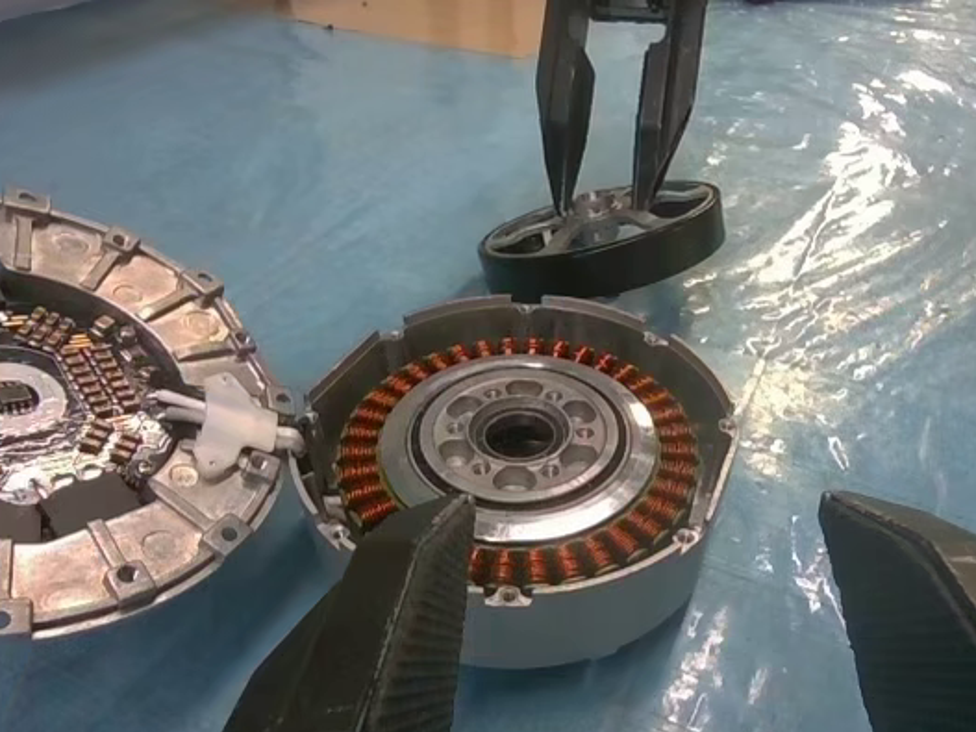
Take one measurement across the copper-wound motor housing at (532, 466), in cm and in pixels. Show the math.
Actual size ≈ 9.4 cm
Edge pixels: (383, 334), (685, 601)
Size in the image = √((685 − 383)² + (601 − 334)²) = 403 px
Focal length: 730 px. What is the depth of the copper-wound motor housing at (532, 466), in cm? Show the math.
Distance = focal length × actual size ÷ size in the image = 730 × 9.4 ÷ 403 = 17.0 cm
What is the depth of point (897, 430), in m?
0.21
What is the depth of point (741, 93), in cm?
43.1
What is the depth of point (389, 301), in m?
0.27
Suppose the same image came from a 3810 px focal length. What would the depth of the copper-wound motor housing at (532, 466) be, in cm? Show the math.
Distance = focal length × actual size ÷ size in the image = 3810 × 9.4 ÷ 403 = 88.9 cm
